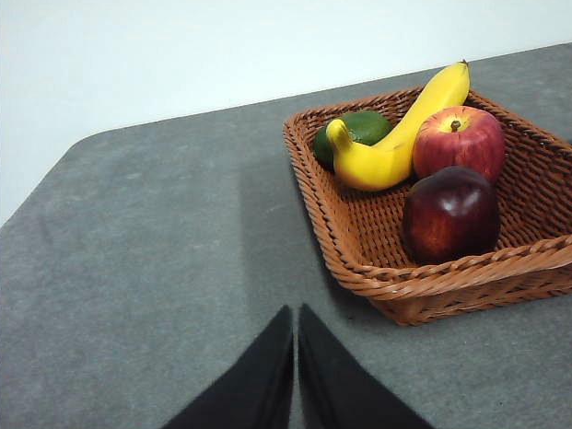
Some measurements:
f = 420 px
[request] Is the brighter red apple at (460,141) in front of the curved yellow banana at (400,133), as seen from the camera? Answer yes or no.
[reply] Yes.
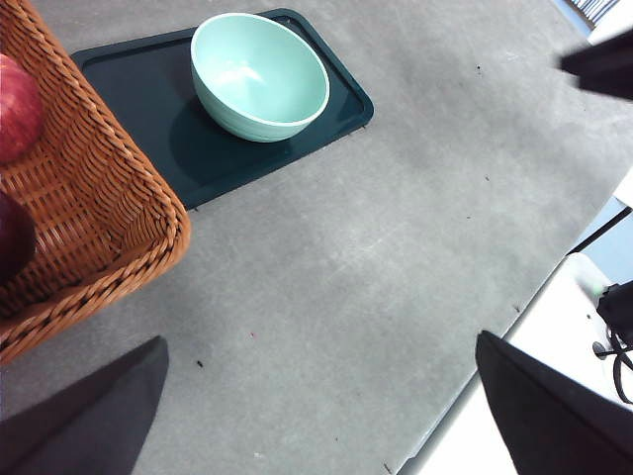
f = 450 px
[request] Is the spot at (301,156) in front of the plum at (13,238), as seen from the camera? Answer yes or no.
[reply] No.
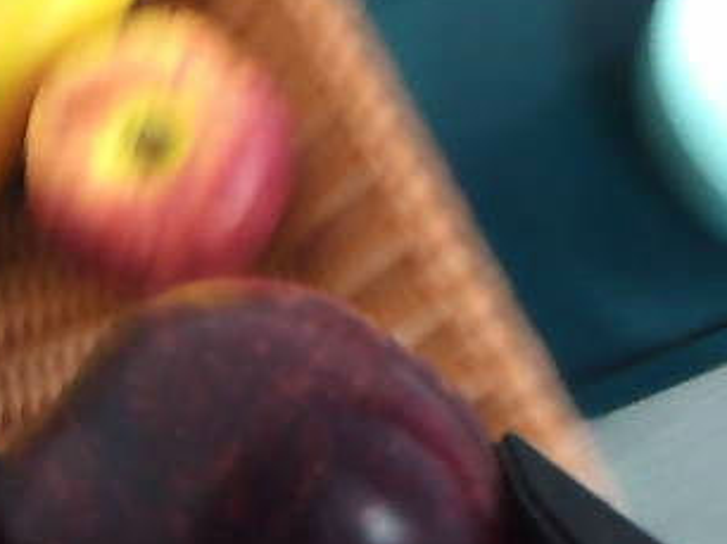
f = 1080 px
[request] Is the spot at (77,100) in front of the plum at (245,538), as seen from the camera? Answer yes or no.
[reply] No.
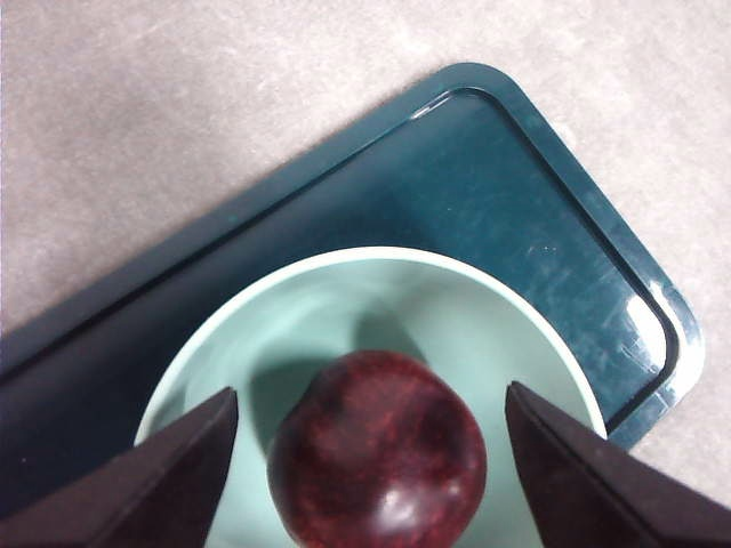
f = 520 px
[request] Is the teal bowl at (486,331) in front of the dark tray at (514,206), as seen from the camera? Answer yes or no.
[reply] Yes.
